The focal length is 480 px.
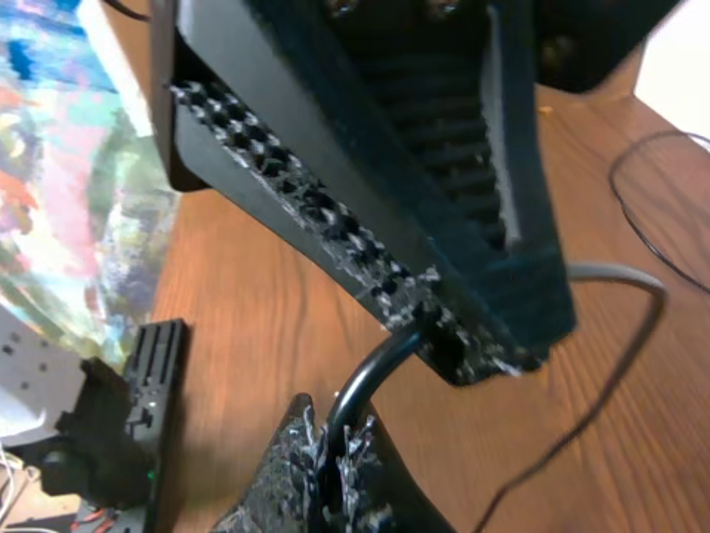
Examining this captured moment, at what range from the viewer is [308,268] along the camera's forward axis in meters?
0.655

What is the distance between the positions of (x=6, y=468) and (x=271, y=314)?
135.8cm

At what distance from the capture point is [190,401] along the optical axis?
1.727 feet

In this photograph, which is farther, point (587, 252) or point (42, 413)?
point (587, 252)

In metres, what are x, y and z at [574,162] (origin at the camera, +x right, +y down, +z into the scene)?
(0.325, -0.156, 0.740)

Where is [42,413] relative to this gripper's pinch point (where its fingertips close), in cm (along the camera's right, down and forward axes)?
(-20.8, 6.8, 21.8)

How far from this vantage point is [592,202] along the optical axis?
2.204 feet

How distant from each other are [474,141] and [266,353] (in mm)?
513

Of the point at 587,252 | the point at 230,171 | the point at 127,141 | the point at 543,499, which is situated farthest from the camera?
the point at 127,141

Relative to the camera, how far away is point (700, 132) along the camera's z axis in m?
0.725

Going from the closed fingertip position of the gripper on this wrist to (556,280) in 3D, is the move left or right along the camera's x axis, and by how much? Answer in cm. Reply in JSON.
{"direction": "right", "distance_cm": 3.7}

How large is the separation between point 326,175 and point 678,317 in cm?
56.8

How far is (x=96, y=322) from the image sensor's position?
1.098 metres

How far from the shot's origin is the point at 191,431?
0.500 m

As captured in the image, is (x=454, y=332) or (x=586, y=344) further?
(x=586, y=344)

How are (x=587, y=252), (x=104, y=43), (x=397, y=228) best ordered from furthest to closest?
1. (x=104, y=43)
2. (x=587, y=252)
3. (x=397, y=228)

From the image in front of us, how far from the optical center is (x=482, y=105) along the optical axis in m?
0.083

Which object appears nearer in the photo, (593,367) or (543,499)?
(543,499)

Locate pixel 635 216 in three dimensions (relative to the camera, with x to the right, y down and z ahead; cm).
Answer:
(35.5, -6.3, 63.8)

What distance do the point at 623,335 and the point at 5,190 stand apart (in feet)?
3.284

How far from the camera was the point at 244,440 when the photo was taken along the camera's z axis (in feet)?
1.591

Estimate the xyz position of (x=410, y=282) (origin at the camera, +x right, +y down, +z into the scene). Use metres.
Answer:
(0.009, 0.003, 0.081)

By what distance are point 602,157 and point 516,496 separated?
0.532 metres

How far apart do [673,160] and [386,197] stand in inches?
31.16

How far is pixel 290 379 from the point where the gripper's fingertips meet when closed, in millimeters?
450

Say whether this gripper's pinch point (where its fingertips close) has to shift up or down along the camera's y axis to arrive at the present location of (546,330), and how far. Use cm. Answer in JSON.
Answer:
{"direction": "up", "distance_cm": 2.5}

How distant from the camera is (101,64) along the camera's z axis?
0.718 m
